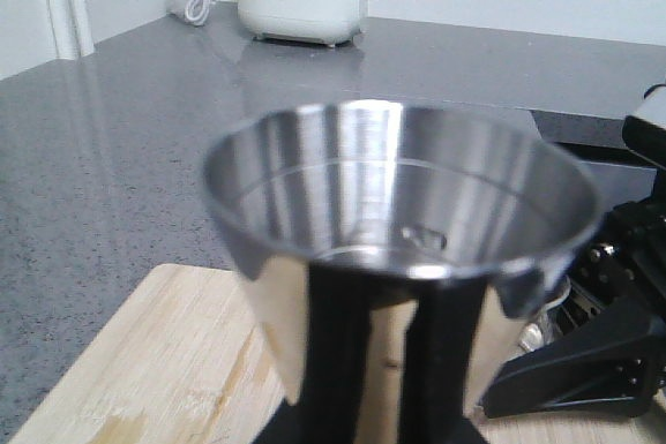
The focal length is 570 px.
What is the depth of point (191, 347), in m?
0.280
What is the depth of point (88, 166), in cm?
48.9
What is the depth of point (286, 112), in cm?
10.3
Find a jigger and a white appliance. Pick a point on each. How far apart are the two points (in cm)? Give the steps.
Jigger: pixel (398, 235), depth ≈ 12.0 cm
White appliance: pixel (327, 22), depth ≈ 92.4 cm
Difference in the image plane ≈ 37.7 cm
Depth difference = 92.4 − 12.0 = 80.4 cm
Total distance = √(difference in the image plane² + depth difference²) = √(37.7² + 80.4²) = 88.8 cm
